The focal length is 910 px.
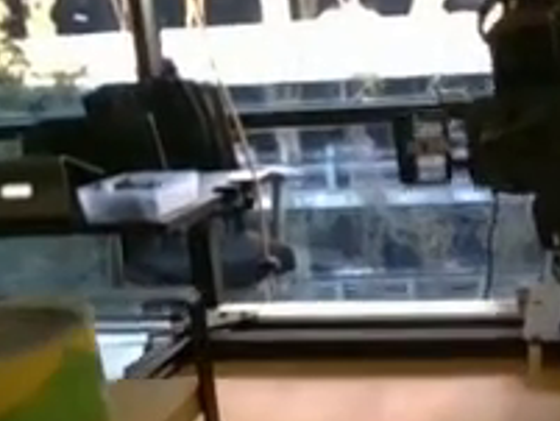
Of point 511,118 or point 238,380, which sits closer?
point 511,118

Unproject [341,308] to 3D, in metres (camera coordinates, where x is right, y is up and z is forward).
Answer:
(0.061, -0.096, 0.893)

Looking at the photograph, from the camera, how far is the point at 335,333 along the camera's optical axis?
825mm

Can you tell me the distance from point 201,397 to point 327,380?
1.386ft

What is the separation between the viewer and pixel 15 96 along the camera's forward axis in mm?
3670

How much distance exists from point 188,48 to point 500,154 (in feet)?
10.015

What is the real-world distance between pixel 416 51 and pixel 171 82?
3.114 feet

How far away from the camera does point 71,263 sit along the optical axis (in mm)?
3234

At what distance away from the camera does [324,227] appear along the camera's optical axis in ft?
10.949

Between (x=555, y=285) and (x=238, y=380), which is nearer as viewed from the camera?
(x=238, y=380)

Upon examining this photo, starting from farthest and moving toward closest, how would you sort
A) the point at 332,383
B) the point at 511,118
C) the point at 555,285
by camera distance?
the point at 555,285 > the point at 332,383 > the point at 511,118

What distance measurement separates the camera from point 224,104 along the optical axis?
3.103 m

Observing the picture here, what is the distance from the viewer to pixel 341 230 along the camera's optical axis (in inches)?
130.71

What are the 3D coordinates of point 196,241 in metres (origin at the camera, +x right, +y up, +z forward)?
(-0.213, -0.088, 2.524)

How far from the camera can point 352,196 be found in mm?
3303

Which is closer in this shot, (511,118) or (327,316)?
(511,118)

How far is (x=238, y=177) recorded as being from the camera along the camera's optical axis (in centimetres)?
277.7

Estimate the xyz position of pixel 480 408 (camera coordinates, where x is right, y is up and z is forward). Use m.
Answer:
(0.148, -0.146, 0.647)

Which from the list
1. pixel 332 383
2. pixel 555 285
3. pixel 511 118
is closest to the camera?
pixel 511 118

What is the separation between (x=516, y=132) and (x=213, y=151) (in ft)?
7.843

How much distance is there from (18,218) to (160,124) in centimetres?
75.0

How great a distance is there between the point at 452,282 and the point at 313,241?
0.532 m

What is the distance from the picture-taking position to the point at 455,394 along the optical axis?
685 millimetres
